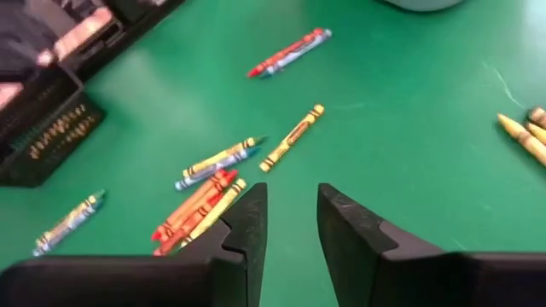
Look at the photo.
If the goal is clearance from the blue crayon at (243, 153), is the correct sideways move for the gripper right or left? right
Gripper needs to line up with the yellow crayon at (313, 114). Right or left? right
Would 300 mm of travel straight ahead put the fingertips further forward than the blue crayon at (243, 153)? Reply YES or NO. YES
